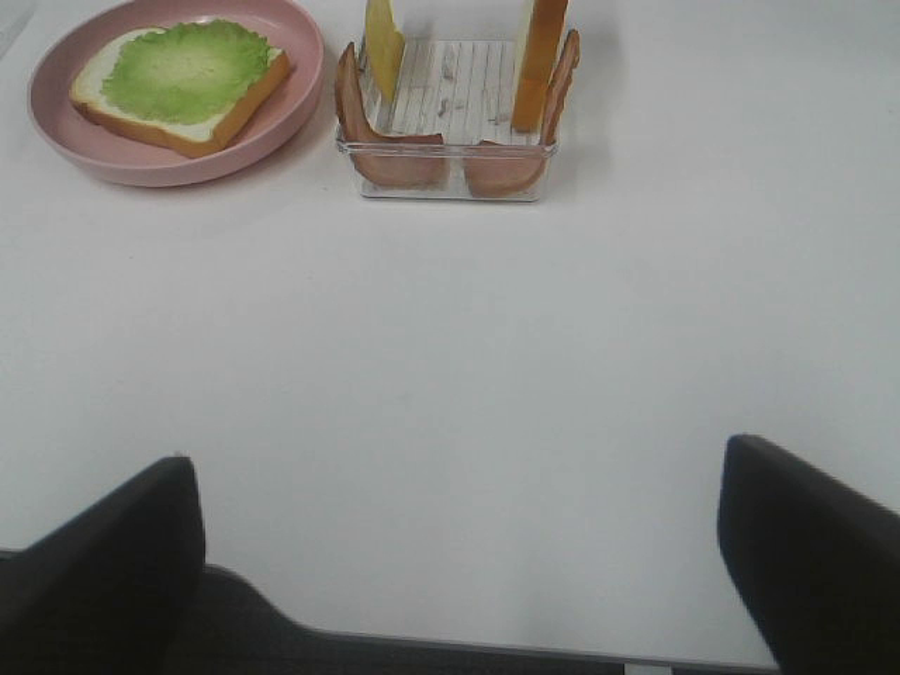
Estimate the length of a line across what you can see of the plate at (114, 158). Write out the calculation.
True size ~ 19.6 cm
Edges: (28, 93), (319, 93)
Size in the image = 319 - 28 = 291 px
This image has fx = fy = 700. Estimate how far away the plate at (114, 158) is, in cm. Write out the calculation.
Depth = focal length * true size / size in the image = 700 * 19.6 / 291 = 47.1 cm
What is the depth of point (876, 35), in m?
0.510
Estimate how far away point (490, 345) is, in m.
0.381
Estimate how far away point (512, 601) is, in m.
0.308
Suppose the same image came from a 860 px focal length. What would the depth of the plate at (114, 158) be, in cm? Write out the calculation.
Depth = focal length * true size / size in the image = 860 * 19.6 / 291 = 57.9 cm
